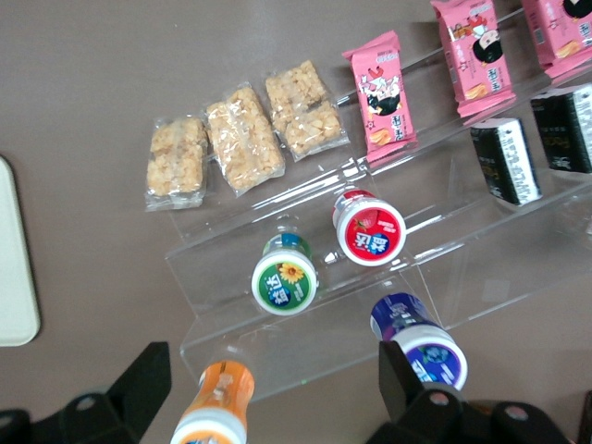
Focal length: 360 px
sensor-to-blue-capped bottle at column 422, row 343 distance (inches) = 9.5
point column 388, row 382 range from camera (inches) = 4.9
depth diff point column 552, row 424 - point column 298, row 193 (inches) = -14.3
